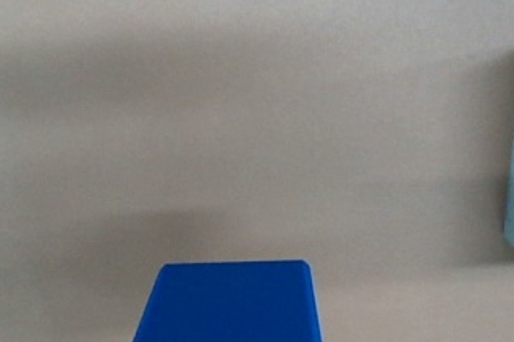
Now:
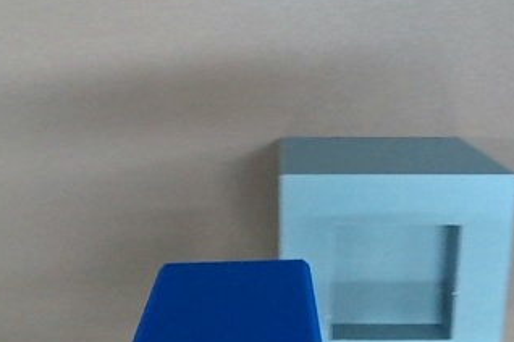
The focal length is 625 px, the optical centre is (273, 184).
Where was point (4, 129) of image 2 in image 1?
[205, 35]
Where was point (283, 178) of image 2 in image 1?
out of view
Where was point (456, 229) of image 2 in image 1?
out of view
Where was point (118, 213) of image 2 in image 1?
[332, 135]
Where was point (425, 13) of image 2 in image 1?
out of view
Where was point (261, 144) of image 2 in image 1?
[504, 51]
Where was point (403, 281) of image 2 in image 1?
out of view
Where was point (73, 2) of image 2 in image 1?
out of view
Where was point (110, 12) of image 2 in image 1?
out of view
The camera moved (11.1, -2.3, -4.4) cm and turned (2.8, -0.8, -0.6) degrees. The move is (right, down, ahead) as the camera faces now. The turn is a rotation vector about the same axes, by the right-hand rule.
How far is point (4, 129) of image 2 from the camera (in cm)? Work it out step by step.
In image 1: (205, 35)
Lens distortion: small
With the camera's turn undone = (205, 35) rotated by (-2.8, 0.8, 0.6) degrees = (216, 66)
Parallax in x = 216 - 4 = 212 px
Pixels from centre = 216 - 273 = -57 px
Depth = (focal length * move right - pixels from centre * move ahead) / parallax = (625 * 11.1 - (-57) * (-4.4)) / 212 = (6937.5 - 250.8) / 212 = 6686.7 / 212 = 31.5 cm
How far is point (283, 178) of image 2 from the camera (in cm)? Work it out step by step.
In image 1: out of view, so can't triangulate
Depth by eye ≈ 23.7 cm
